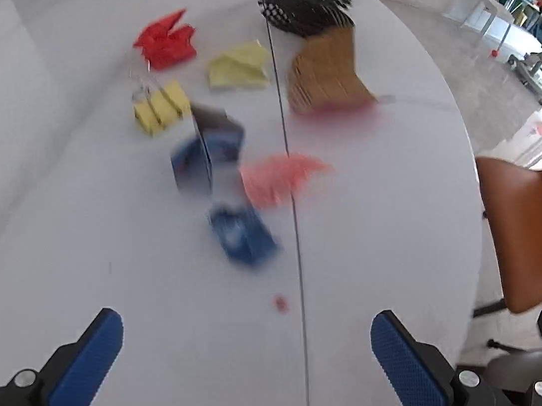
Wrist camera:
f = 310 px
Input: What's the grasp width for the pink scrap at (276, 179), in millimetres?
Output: 37
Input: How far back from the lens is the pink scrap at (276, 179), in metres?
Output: 0.251
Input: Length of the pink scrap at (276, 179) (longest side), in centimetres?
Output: 7.1
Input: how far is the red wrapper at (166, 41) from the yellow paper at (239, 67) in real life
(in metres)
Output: 0.086
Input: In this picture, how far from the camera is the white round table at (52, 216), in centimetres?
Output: 24.7
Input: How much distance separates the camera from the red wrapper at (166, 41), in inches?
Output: 10.9
